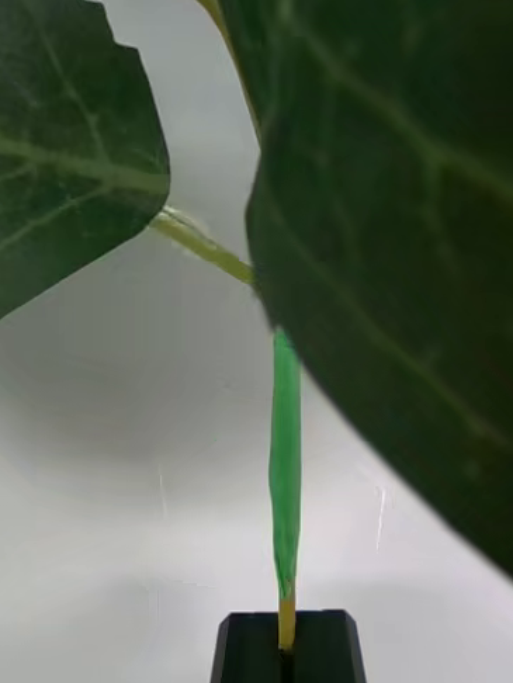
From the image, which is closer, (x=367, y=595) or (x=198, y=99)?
(x=198, y=99)

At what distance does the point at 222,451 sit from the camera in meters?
0.141

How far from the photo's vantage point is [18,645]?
0.490 ft

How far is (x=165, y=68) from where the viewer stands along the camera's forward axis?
0.127m

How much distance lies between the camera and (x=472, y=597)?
14.9cm

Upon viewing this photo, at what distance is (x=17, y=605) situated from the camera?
14.7 cm

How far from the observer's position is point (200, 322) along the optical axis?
136 millimetres

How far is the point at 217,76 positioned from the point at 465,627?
15.9 centimetres

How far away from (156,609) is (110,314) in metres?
0.081

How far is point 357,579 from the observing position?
14.8 cm

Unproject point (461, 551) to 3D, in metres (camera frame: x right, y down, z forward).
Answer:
(0.056, 0.057, 0.147)

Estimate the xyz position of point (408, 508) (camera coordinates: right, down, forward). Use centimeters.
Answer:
(4.0, 4.4, 14.5)

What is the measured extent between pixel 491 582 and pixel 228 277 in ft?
0.362

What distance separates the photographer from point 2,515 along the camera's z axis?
143mm

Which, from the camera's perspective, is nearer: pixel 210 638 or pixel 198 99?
pixel 198 99

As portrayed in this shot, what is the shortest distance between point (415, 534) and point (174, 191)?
108 mm

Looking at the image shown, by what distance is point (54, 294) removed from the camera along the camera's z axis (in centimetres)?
13.5

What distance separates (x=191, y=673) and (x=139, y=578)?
33 millimetres

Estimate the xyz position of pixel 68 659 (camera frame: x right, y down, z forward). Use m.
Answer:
(-0.052, 0.087, 0.150)
